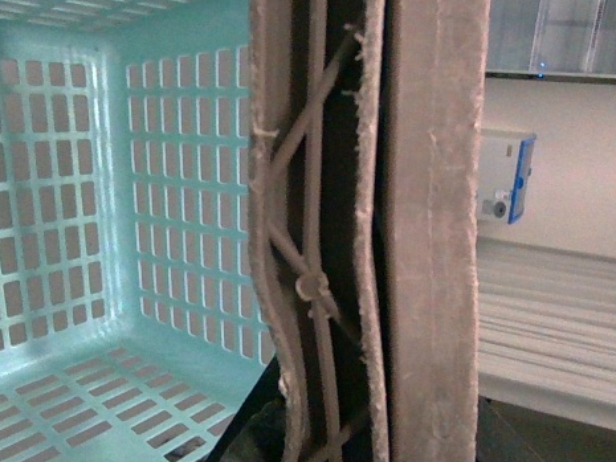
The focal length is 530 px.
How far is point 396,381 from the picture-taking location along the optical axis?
0.239ft

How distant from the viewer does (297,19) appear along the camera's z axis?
0.255 ft

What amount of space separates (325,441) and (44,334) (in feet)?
1.054

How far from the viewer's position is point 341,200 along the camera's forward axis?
0.261 ft

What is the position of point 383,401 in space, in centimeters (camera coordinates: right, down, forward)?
(1.0, 2.3, 7.2)

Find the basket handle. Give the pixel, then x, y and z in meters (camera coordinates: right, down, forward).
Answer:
(431, 191), at (0.018, -0.006, 0.077)

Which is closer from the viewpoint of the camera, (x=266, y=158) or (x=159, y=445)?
(x=266, y=158)

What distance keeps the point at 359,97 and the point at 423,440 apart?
49 millimetres

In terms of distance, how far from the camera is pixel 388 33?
0.075 m

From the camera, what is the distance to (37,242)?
32.9 cm

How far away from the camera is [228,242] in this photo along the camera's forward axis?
319mm

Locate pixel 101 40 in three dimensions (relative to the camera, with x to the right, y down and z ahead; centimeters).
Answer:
(-12.8, -11.8, 33.1)

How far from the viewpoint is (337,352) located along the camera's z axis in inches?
3.05

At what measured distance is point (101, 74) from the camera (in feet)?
1.112

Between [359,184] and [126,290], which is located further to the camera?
[126,290]

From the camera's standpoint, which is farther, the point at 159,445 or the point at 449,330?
the point at 159,445

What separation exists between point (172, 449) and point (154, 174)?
0.557ft

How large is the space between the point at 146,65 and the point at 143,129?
0.040 metres
